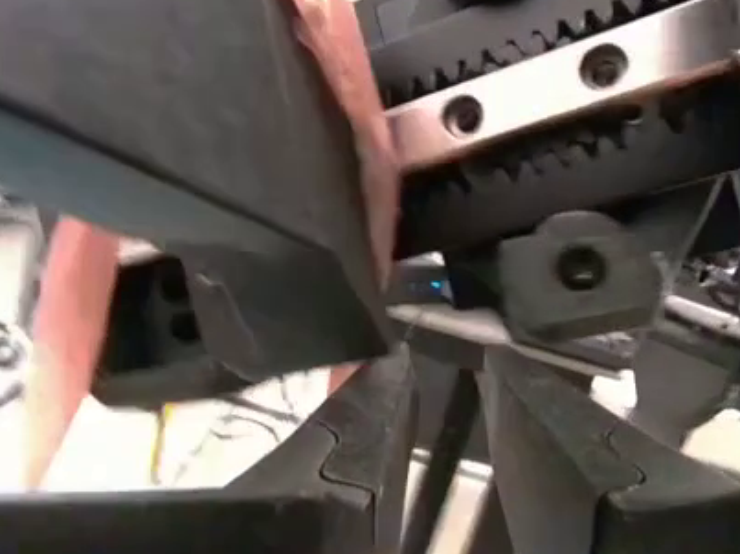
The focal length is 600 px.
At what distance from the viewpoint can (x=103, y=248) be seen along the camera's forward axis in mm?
104

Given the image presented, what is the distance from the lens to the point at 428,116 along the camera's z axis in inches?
3.24

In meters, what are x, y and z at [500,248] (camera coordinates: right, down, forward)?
(0.020, -0.004, 0.091)

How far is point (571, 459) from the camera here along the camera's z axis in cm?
6.6

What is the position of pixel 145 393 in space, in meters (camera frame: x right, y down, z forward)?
(-0.037, 0.019, 0.101)

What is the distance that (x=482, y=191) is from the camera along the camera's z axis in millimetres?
86

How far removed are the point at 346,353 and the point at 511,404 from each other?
2.7 centimetres

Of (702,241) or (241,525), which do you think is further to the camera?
(702,241)

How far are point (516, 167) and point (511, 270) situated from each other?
1.6 cm

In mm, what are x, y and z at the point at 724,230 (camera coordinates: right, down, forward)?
(54, -7, 87)

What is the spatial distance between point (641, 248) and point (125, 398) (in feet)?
0.28

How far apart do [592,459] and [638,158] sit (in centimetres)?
4.1

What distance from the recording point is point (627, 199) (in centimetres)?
8.4

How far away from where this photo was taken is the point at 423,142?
0.08 metres

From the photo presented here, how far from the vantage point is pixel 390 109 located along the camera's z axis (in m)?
0.09

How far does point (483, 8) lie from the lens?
83 mm

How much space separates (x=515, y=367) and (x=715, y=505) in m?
0.05

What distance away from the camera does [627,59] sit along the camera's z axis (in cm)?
7.3

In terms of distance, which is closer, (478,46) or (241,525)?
(241,525)

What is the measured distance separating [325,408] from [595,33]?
0.06m
